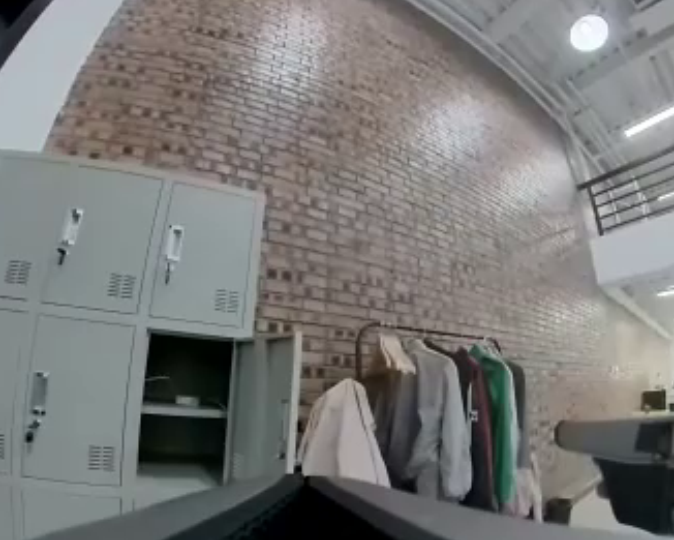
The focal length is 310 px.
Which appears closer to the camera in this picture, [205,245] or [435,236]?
[205,245]

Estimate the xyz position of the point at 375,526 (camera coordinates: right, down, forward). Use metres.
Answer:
(0.012, 0.062, 0.061)

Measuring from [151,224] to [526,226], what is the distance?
8.849ft

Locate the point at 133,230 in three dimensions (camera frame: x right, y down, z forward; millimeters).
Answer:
(-540, -123, 739)

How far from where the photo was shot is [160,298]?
28.66 inches

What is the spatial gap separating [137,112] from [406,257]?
1513 mm

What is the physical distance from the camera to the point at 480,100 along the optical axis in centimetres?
274.6

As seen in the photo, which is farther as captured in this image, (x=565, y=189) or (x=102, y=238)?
(x=565, y=189)

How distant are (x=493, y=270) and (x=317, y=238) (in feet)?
4.350

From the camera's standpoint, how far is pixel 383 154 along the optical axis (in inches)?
73.11

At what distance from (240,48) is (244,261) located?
1486 mm

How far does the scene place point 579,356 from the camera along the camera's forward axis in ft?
8.521

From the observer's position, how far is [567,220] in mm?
2992

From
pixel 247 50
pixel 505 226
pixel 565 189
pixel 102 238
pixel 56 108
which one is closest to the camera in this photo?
pixel 102 238

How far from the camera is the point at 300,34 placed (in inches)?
74.01

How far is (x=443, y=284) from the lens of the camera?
1.813 meters

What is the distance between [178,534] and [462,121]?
2899 mm

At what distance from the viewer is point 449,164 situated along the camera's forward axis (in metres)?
2.161

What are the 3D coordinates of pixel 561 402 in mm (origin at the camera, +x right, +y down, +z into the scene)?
(1948, 1036, 2268)

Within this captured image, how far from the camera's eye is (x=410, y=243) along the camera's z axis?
176.5 cm

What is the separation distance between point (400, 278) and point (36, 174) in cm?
157.5

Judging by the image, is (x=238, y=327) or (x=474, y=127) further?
(x=474, y=127)

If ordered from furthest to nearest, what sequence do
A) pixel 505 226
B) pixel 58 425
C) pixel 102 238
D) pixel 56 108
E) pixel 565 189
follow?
pixel 565 189, pixel 505 226, pixel 56 108, pixel 102 238, pixel 58 425
